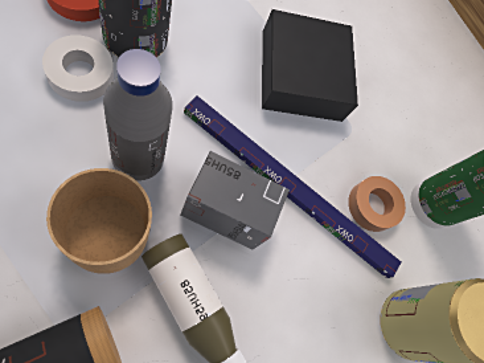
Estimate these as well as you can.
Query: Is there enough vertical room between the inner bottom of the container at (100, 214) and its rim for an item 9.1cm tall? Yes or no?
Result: no
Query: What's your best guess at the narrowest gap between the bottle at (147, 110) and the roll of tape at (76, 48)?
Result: 5.2cm
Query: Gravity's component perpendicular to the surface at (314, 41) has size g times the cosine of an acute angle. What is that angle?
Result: 0°
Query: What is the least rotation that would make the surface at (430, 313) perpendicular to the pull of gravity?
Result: 90°
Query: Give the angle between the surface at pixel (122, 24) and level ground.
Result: 90°
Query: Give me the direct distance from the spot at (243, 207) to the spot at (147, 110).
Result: 12.3cm
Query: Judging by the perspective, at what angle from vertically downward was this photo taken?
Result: 25°
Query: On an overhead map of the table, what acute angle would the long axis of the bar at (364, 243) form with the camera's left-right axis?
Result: 37°
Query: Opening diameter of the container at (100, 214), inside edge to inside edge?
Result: 7.8cm
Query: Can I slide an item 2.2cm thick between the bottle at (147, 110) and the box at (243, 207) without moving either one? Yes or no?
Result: yes
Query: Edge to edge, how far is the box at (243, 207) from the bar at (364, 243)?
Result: 2.4cm
